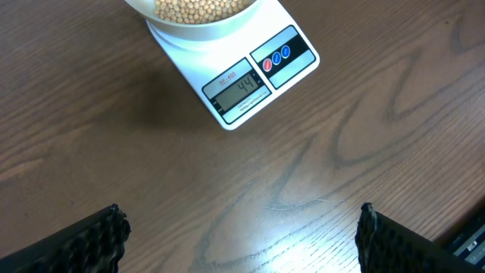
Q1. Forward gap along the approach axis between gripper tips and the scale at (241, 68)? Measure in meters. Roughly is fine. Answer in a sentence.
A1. Along where the gripper points, the separation between its tips and the scale is 0.23 metres.

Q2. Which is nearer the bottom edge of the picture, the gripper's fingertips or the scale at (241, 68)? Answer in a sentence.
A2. The gripper's fingertips are closer to the bottom edge than the scale at (241, 68).

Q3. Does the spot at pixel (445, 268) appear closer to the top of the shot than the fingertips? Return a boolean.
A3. False.

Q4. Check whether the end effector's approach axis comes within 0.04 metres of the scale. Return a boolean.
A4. True

